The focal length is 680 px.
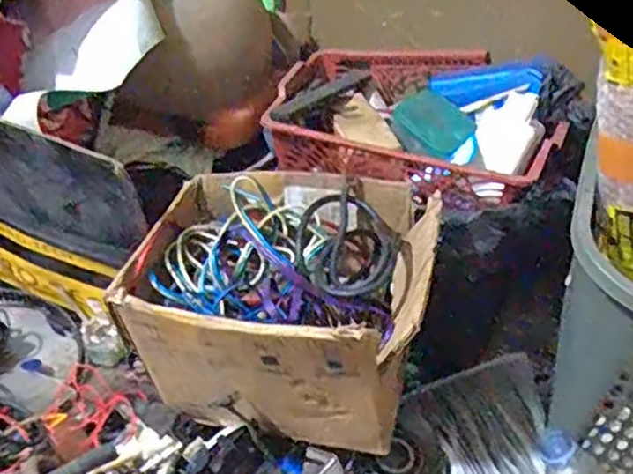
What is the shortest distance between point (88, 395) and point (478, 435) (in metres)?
0.47

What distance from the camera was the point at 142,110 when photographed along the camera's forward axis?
2.795 feet

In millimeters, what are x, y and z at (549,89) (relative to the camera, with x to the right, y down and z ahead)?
(279, -176, 809)

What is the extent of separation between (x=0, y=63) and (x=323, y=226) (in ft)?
1.28

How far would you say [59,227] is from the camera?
2.777 feet

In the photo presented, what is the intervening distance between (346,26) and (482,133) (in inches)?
13.40

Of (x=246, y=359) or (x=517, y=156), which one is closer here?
(x=246, y=359)

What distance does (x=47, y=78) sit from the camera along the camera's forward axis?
77.3 centimetres

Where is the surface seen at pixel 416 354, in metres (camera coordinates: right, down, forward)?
(0.122, 0.143, 0.823)

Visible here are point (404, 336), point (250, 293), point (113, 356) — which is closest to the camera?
point (404, 336)

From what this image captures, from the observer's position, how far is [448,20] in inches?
40.04

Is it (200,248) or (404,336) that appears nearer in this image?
(404,336)

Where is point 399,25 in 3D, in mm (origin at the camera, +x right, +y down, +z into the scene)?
(126, -320, 1026)

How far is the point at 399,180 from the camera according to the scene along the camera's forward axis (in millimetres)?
766

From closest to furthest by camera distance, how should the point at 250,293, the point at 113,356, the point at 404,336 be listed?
the point at 404,336 < the point at 250,293 < the point at 113,356

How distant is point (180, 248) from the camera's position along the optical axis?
29.59 inches

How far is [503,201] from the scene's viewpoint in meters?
0.78

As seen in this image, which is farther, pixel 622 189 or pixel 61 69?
pixel 61 69

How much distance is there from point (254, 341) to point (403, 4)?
0.62m

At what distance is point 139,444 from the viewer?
75.1 cm

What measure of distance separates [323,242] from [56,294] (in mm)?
447

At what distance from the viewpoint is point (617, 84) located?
1.940 feet

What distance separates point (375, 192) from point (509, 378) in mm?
284
